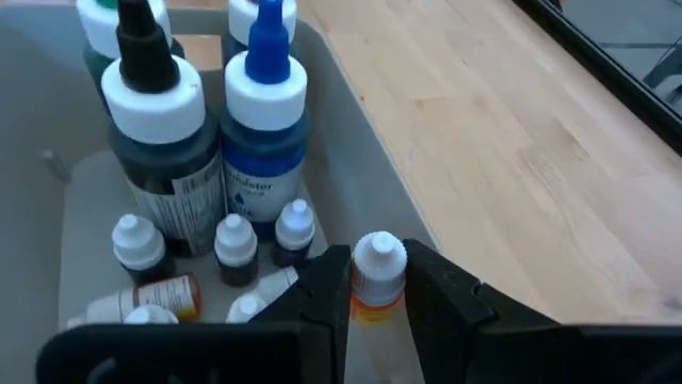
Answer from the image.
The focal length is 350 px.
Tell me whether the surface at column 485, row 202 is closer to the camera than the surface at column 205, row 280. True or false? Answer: false
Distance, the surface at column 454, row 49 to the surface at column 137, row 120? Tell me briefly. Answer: Approximately 33.2 centimeters.
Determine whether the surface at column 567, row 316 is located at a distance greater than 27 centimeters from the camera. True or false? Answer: false
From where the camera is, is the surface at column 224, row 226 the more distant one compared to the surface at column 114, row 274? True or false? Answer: false
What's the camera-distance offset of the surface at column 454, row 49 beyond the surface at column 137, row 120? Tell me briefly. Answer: Estimated 25.3 centimeters.
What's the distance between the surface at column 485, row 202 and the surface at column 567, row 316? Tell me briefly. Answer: Somewhere around 8.3 centimeters.
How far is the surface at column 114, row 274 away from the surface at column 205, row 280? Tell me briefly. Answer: I'd say 4.0 centimeters.
